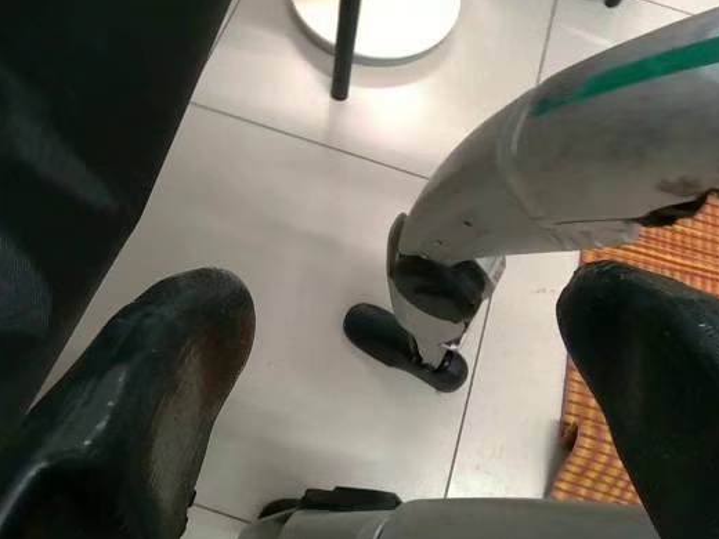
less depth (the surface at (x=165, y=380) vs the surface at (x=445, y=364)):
the surface at (x=165, y=380)
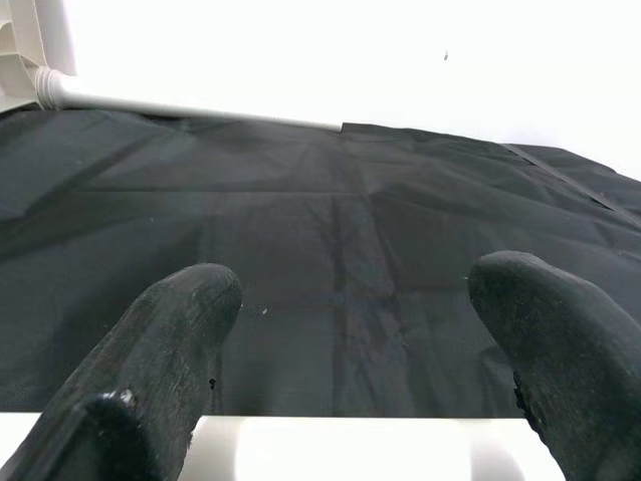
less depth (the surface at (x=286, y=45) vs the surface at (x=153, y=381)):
the surface at (x=153, y=381)
